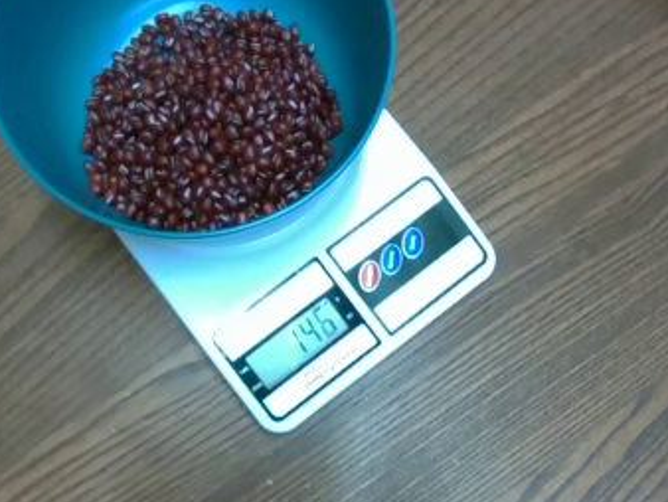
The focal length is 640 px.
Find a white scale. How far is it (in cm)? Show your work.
Position in the image: (301, 297)
Edges: (197, 338), (430, 165)
Span in the image = √((430 - 197)² + (338 - 165)²) = 290 px
Real span ≈ 15.2 cm
Distance = focal length · real span / span in the image = 640 · 15.2 / 290 = 33.5 cm
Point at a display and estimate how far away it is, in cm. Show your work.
Position in the image: (301, 338)
Edges: (257, 373), (337, 312)
Span in the image = √((337 - 257)² + (373 - 312)²) = 101 px
Real span ≈ 5.2 cm
Distance = focal length · real span / span in the image = 640 · 5.2 / 101 = 33.0 cm
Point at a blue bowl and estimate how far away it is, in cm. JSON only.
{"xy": [60, 22], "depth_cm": 29.6}
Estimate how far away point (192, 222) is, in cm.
29.6
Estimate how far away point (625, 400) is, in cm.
34.6
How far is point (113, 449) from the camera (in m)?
0.337
